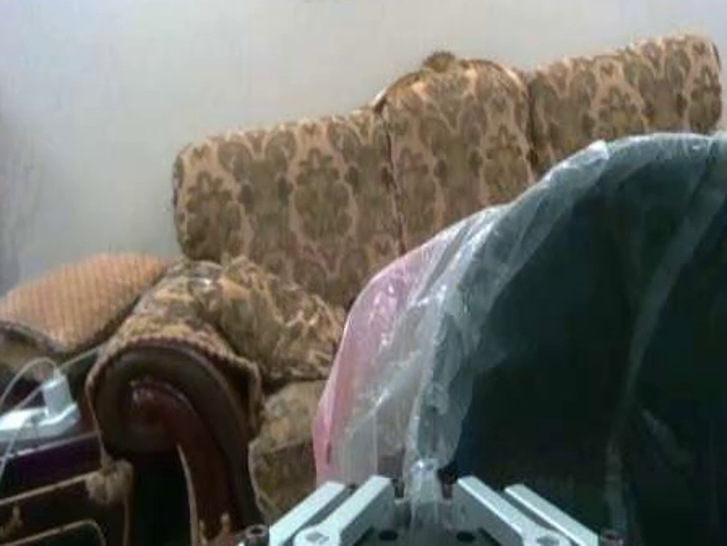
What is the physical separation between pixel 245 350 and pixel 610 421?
46.73 inches

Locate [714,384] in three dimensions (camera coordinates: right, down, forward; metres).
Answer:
(0.207, 0.049, 0.299)

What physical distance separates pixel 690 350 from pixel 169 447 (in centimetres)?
119.6

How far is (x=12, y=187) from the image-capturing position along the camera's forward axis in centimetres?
196.3

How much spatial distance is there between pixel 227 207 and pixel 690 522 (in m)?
1.605

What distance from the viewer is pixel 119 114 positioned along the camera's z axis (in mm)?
1973

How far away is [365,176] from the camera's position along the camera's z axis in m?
1.817

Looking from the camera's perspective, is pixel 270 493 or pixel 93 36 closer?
pixel 270 493

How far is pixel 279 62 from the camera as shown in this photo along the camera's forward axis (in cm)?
201.9

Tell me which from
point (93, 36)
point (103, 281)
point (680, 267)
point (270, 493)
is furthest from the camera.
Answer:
point (93, 36)

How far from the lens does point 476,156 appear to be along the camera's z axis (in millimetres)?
1842

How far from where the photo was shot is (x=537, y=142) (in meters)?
1.884

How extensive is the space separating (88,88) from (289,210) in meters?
0.834

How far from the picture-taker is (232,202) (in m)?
1.754

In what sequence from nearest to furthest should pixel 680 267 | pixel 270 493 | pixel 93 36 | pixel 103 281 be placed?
pixel 680 267, pixel 270 493, pixel 103 281, pixel 93 36

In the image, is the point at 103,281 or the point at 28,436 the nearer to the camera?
the point at 28,436

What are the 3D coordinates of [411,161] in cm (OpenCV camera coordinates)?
(16.4, -28.8, 183.3)

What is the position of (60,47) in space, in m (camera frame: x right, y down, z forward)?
(-1.067, -0.593, 1.915)

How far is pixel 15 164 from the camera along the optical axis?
1953 mm

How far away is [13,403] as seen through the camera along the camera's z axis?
1.455 m

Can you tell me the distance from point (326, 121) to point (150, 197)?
0.733 meters

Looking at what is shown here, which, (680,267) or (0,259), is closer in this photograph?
(680,267)

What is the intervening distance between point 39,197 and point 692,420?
218.8cm
